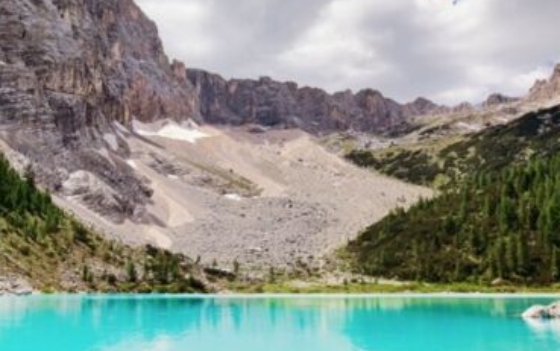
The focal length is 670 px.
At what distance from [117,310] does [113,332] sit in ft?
80.2

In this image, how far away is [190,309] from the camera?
71171mm

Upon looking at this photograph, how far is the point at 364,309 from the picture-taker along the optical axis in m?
73.7

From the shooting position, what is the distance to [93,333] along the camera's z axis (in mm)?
38202

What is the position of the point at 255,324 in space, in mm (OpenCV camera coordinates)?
(-1995, 11069, 50529)

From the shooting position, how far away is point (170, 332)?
4149 centimetres

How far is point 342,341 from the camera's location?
3714cm

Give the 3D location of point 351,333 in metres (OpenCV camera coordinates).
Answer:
(4.15, 9.60, 42.17)

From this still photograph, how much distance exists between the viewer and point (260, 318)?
58.1 m

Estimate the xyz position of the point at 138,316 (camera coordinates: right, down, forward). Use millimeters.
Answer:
(-11938, 11826, 55400)

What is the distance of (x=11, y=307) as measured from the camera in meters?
60.0

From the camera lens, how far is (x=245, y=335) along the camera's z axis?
4078 centimetres

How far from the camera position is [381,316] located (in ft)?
195
